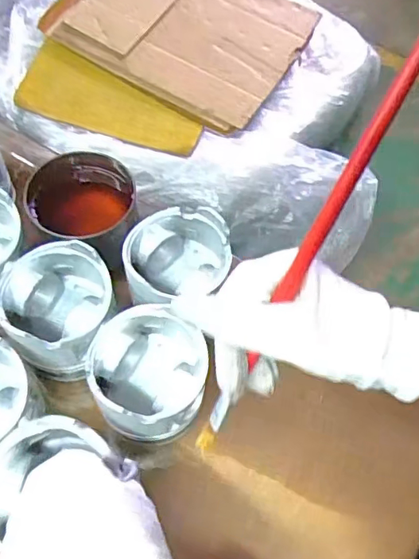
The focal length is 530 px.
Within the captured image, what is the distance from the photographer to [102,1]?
155.2 cm

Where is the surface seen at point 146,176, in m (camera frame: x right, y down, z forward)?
(-0.162, -0.266, 1.372)

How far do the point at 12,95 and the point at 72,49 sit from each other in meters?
0.214

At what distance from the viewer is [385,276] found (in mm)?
1551

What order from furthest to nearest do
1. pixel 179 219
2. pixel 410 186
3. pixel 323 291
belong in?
pixel 410 186, pixel 179 219, pixel 323 291

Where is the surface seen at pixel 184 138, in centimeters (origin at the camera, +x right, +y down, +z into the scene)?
(-6.6, -37.5, 142.2)

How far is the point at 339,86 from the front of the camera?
63.03 inches

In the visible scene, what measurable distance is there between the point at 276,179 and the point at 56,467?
1.112 m

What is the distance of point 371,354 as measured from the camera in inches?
11.14

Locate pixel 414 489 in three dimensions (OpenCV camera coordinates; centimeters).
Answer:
(16.7, 17.1, 42.0)

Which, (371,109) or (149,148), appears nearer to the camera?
(149,148)

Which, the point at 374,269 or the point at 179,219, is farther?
the point at 374,269

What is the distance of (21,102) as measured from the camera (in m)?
1.444

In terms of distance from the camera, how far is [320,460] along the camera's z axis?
1.436ft

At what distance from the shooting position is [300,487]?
16.94 inches

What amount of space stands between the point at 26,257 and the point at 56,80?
119.3cm

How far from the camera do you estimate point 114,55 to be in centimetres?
149.8

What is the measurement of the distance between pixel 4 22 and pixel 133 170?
2.177 feet

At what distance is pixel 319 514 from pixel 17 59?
1570mm

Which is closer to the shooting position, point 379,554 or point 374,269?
point 379,554

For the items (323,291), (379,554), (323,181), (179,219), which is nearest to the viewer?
(323,291)

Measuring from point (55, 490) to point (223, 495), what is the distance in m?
0.155

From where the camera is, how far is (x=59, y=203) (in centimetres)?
52.7
